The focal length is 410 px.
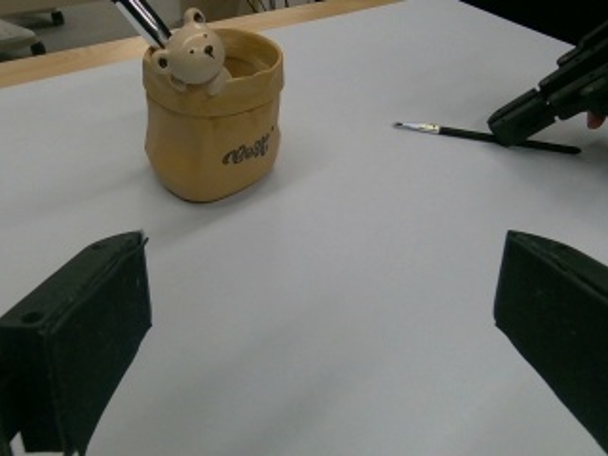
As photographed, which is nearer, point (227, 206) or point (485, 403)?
point (485, 403)

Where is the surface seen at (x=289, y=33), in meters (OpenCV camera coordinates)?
(-0.016, -0.217, 0.457)

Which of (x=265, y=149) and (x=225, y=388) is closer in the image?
(x=225, y=388)

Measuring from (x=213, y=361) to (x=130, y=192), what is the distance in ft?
0.416

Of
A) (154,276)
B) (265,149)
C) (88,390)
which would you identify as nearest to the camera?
(88,390)

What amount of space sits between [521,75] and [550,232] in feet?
0.804

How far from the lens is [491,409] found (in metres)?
0.184

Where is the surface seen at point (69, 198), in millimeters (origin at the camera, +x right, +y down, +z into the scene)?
(-143, -18, 242)

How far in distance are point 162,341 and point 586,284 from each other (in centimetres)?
16.6

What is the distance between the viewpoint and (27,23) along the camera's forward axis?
5.634 ft

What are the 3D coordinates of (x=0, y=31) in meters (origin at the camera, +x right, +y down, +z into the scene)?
(-1.117, -0.726, 1.444)

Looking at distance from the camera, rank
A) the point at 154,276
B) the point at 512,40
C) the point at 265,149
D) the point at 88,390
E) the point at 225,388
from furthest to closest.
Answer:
the point at 512,40 → the point at 265,149 → the point at 154,276 → the point at 225,388 → the point at 88,390

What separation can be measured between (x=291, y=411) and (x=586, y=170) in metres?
0.297

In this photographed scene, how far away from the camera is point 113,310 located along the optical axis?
0.078 metres

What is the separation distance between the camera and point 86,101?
0.318 meters

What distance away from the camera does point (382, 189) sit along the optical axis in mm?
284

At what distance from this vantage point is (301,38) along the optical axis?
449mm

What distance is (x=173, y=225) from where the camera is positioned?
23.7 cm

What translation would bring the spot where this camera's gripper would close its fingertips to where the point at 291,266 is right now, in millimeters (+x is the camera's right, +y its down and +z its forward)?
(-10, 14, 113)

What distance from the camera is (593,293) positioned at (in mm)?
70

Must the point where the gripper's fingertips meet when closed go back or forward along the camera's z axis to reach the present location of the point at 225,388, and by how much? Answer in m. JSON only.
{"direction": "forward", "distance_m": 0.061}

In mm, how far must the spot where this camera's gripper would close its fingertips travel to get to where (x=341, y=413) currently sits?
94

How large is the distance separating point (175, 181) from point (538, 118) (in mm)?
273

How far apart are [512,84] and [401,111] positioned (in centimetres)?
14.5

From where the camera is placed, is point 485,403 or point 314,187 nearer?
point 485,403

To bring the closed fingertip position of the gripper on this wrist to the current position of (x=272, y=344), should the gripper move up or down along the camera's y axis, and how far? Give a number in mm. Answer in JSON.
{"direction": "down", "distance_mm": 47}

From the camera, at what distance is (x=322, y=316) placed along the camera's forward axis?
0.679ft
